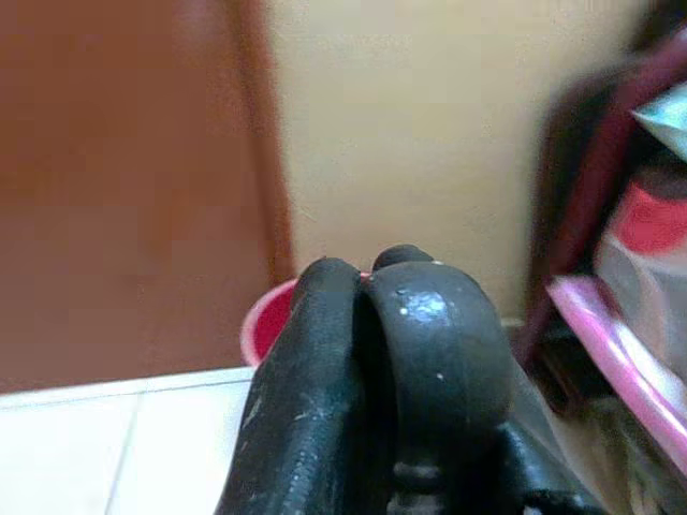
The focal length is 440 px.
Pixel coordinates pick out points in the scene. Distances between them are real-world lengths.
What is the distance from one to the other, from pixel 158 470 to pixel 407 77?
824 mm

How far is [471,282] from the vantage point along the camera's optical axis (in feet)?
0.220

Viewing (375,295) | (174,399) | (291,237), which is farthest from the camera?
(174,399)

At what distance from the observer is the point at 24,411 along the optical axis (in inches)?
37.12

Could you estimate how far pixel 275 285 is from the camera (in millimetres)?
821

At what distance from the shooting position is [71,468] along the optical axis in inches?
32.94

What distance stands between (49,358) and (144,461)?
0.292 metres

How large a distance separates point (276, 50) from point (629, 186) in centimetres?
50.8

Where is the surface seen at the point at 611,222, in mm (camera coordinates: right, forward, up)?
(392, 632, 42)

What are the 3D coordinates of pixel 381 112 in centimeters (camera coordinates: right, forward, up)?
(5.5, 62.7, 20.2)

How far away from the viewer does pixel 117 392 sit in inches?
37.52

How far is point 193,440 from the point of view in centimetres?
86.9

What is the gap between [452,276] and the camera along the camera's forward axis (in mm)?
66

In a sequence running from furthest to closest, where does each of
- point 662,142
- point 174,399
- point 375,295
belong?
point 174,399, point 662,142, point 375,295

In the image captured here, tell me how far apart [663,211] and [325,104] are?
1.512 ft

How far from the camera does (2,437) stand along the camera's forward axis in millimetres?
898

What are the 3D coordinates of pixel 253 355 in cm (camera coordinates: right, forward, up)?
(-14.7, 70.9, -17.1)

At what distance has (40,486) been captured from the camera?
0.811 meters

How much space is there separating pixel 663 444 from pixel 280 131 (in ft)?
2.086

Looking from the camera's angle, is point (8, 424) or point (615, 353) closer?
point (615, 353)

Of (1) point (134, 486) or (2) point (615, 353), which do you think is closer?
(2) point (615, 353)

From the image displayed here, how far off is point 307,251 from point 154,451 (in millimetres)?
508

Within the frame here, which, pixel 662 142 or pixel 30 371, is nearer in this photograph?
pixel 662 142
